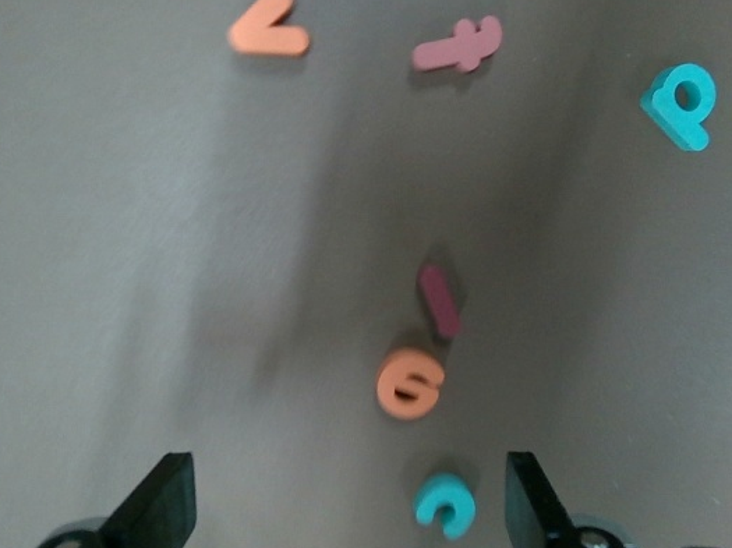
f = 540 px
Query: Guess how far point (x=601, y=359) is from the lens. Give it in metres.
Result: About 0.223 metres.
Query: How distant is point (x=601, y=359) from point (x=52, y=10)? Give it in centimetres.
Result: About 24.1 centimetres.
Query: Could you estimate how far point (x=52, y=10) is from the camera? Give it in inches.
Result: About 7.0 inches.
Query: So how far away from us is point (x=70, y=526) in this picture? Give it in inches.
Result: About 8.3 inches.
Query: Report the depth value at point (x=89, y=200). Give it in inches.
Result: About 7.5 inches.
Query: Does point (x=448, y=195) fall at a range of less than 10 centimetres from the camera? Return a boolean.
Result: False
